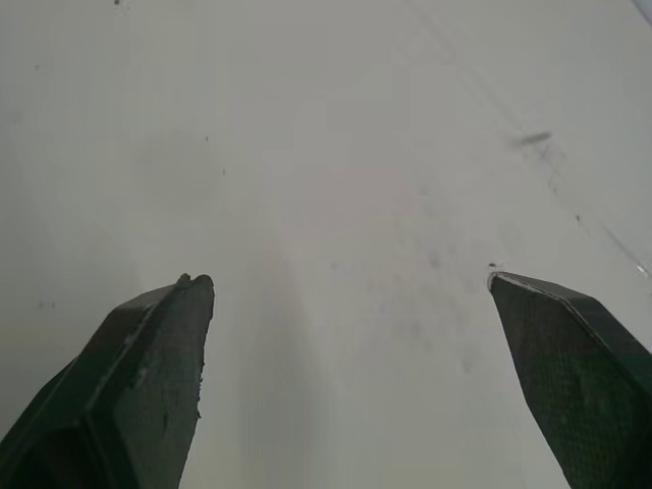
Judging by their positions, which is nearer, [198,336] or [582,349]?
[582,349]

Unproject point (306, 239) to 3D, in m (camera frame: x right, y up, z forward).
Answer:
(-0.009, 0.002, 0.172)

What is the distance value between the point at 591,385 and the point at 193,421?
0.239 ft

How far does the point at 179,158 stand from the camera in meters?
0.16

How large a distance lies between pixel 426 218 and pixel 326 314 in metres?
0.08

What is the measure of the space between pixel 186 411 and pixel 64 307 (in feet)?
0.22

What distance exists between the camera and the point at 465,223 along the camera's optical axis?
22.1cm

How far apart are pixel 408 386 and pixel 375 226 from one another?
73mm

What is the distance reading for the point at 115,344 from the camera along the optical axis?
0.06 metres

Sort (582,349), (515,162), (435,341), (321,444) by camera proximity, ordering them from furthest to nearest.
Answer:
(515,162), (435,341), (321,444), (582,349)

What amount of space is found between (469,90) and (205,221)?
207 millimetres

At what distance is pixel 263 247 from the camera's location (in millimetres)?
161

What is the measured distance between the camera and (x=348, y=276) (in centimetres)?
17.5

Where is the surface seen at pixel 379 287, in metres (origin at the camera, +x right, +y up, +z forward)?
(0.024, -0.019, 0.181)

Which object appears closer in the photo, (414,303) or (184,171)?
(184,171)

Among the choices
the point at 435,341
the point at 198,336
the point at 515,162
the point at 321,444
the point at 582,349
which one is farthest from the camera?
the point at 515,162

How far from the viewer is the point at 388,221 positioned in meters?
0.20

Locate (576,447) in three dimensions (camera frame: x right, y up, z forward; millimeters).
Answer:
(43, -35, 68)

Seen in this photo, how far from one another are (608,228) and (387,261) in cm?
20.5

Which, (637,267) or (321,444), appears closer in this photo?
(321,444)

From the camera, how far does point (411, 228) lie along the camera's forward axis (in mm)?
202

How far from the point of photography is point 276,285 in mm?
158

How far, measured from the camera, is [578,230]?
0.27m
